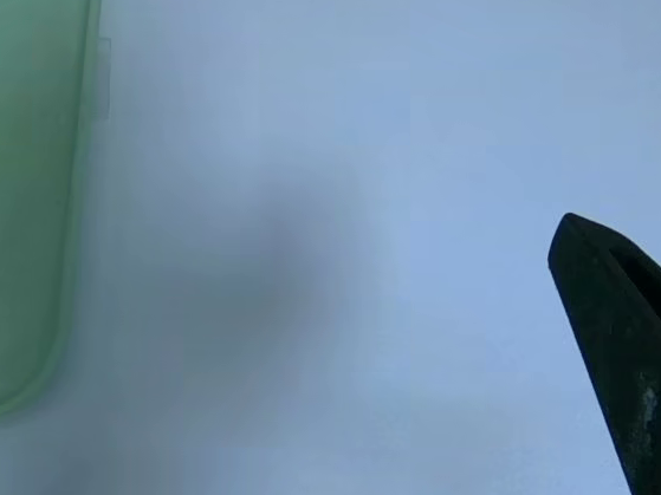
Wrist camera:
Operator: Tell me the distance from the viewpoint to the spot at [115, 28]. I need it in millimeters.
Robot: 274
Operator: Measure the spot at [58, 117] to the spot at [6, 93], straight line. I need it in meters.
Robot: 0.022
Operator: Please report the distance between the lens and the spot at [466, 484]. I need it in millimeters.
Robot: 257
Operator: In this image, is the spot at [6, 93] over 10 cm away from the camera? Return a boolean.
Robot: true
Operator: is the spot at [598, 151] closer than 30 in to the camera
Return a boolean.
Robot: true
